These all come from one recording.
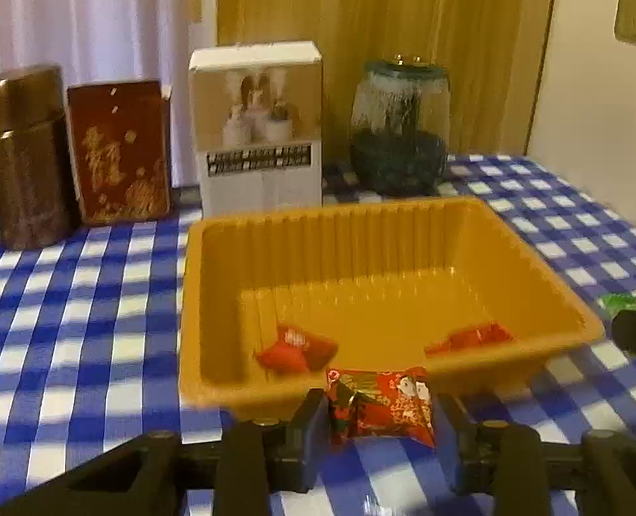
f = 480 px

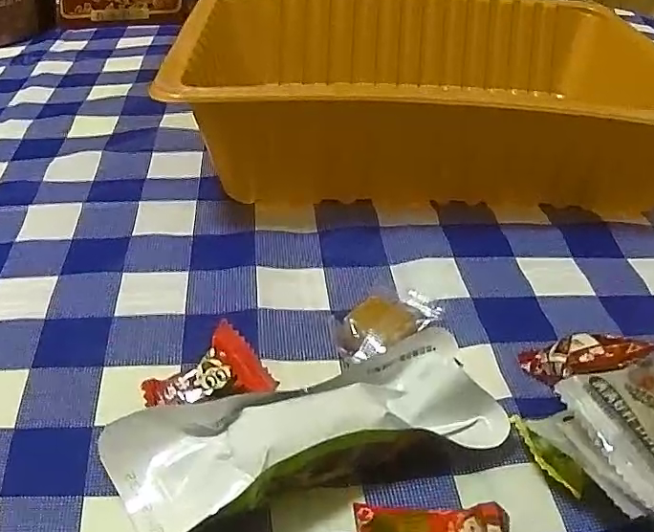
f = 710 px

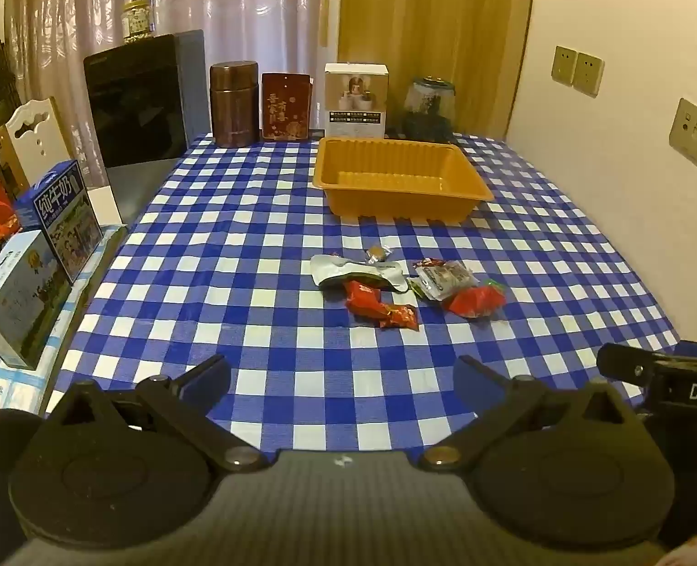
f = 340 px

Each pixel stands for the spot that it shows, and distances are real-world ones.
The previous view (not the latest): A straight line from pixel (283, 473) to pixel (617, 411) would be 9 cm long.
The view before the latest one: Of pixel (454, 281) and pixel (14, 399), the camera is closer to pixel (14, 399).
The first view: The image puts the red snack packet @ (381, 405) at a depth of 15 cm.
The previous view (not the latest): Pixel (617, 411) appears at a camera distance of 18 cm.
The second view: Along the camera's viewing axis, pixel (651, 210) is 35 cm out.
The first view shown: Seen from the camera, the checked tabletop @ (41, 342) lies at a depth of 36 cm.
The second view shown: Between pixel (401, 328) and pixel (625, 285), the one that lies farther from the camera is pixel (625, 285).
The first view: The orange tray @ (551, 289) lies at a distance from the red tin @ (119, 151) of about 45 cm.
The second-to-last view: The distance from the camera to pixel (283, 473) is 18 cm.
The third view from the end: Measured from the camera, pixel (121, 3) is 115 cm away.
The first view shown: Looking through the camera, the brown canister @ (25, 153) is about 44 cm away.
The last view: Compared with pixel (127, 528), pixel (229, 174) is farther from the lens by 57 cm.
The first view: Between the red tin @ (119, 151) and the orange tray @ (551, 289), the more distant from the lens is the red tin.
